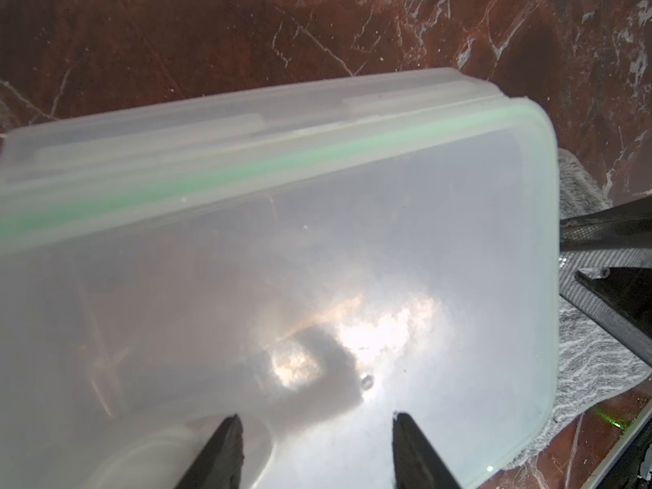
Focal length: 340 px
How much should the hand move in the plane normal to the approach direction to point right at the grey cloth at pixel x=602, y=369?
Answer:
10.2 inches right, 5.8 inches down
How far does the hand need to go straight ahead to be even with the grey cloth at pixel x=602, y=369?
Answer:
6.4 inches
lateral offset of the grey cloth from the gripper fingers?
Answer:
10.2 inches right
